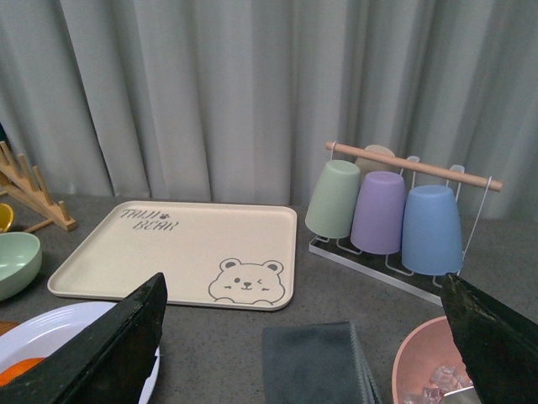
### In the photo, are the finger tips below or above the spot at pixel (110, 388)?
above

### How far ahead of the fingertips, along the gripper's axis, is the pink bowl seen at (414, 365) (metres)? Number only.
0.134

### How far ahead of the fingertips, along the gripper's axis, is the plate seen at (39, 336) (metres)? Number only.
0.196

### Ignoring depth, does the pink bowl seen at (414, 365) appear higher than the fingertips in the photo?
no

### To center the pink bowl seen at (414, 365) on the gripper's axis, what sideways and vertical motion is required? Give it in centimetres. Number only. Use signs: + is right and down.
13.7, 23.6

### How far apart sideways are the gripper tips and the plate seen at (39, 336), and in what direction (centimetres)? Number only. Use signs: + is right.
-29.1

